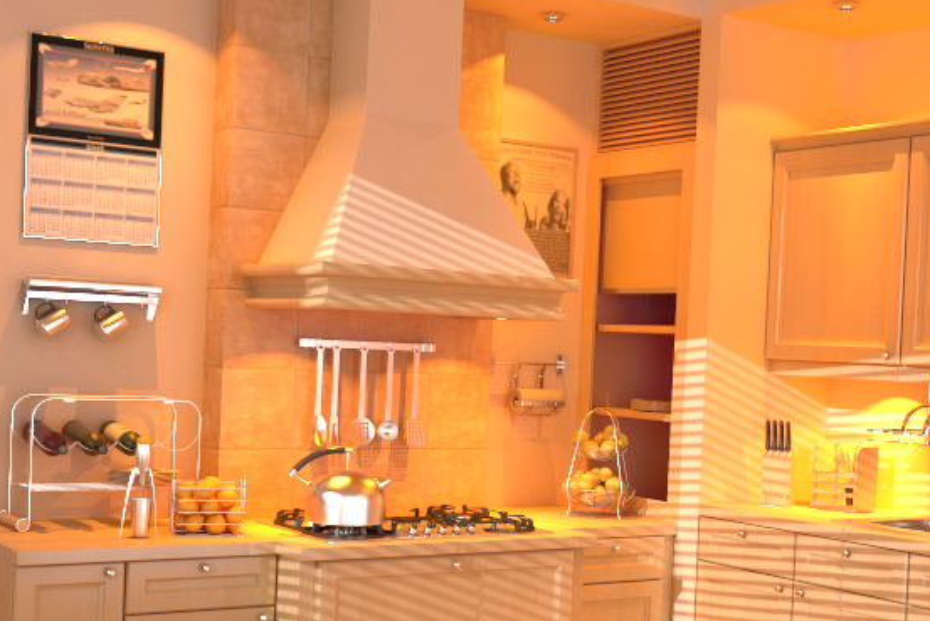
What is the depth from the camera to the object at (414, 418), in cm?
497.3
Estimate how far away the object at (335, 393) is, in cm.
480.9
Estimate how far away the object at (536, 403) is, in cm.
540.0
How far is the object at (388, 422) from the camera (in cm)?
492.9
